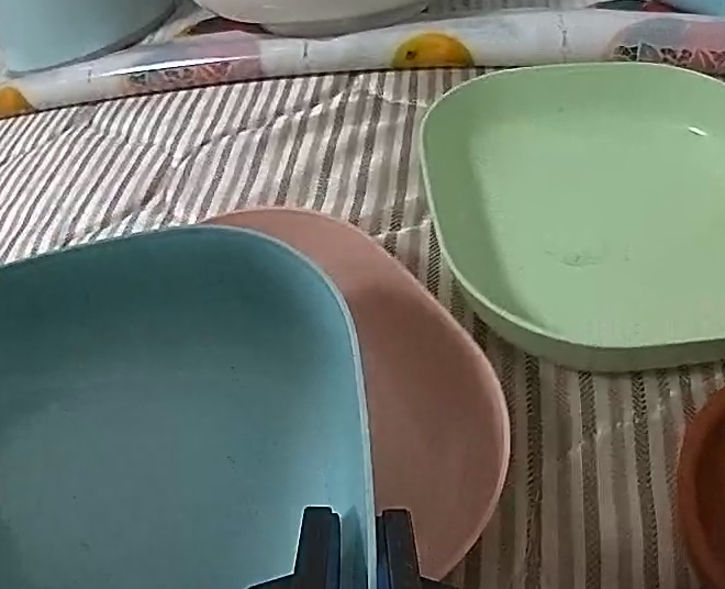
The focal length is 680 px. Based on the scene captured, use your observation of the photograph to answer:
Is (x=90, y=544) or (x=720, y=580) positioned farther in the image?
(x=90, y=544)

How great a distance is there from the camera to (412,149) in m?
0.277

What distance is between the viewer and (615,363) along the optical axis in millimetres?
181

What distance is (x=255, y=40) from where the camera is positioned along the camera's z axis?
1.086 feet

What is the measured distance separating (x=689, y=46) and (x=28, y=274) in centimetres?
29.5

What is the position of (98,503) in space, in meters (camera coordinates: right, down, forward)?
(-0.067, 0.052, 0.155)

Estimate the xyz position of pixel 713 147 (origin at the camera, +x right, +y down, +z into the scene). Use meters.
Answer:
(0.141, -0.062, 0.244)

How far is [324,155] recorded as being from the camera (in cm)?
28.4

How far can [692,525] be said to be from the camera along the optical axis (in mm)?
131

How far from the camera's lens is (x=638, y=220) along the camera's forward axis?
23.6cm

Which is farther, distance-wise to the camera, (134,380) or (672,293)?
(672,293)

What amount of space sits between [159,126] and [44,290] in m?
0.172

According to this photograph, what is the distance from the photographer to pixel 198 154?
0.299 m

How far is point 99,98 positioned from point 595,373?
0.299 meters

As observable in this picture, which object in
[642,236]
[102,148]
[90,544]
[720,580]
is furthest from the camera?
[102,148]

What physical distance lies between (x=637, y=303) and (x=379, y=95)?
0.535 feet

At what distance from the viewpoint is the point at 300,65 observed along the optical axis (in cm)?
32.2

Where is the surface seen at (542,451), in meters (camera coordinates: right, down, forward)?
(0.050, 0.043, 0.180)

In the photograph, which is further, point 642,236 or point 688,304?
point 642,236

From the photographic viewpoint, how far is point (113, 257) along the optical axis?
0.172 meters

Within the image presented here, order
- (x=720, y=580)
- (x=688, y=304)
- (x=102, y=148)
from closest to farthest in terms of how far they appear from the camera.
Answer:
(x=720, y=580)
(x=688, y=304)
(x=102, y=148)

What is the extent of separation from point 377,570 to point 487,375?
0.231ft

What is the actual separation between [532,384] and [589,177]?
101 millimetres
